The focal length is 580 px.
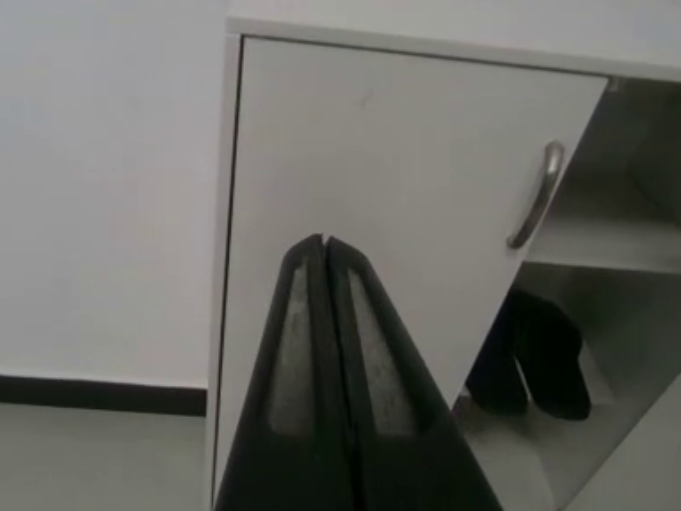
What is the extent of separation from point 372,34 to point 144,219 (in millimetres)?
408

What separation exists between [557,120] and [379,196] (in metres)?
0.109

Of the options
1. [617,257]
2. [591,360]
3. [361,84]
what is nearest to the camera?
[361,84]

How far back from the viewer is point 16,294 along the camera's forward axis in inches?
26.49

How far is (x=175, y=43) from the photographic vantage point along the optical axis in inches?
20.59

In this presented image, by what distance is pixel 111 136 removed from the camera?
1.863 ft

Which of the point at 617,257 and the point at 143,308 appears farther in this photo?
the point at 143,308

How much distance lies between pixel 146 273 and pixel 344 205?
0.391 meters

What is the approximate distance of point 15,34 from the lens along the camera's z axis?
1.644 feet

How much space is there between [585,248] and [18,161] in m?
0.546

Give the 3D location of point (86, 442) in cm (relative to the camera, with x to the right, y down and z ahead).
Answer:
(-35.3, 25.9, 76.1)

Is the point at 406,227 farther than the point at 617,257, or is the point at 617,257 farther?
the point at 617,257

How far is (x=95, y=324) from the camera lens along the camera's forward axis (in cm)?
71.3

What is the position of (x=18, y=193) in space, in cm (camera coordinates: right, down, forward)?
(-34.6, -6.8, 59.2)

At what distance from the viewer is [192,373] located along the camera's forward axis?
2.572ft

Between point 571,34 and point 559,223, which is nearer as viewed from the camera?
point 571,34

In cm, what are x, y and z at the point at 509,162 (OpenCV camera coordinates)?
(9.9, -5.5, 36.4)

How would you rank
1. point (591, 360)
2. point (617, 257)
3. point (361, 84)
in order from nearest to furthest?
point (361, 84)
point (617, 257)
point (591, 360)

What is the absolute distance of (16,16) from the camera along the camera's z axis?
19.39 inches

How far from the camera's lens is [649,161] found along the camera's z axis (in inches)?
24.39

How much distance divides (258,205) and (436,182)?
10.9 centimetres

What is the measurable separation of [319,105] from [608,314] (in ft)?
1.528

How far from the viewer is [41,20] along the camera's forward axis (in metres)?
0.497
